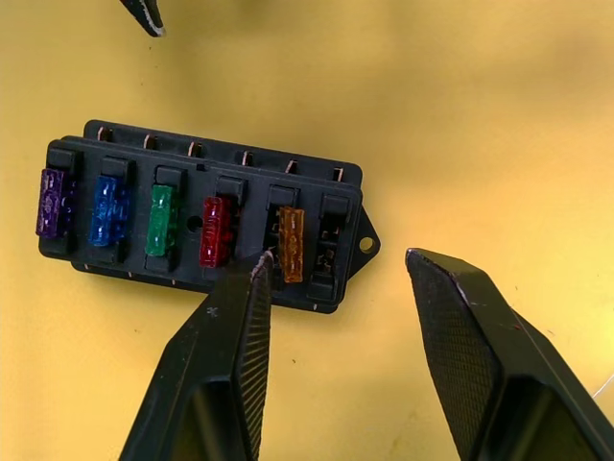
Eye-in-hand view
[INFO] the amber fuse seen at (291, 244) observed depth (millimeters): 111
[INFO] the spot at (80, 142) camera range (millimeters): 115
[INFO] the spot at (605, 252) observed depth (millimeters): 135
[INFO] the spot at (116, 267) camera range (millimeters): 118
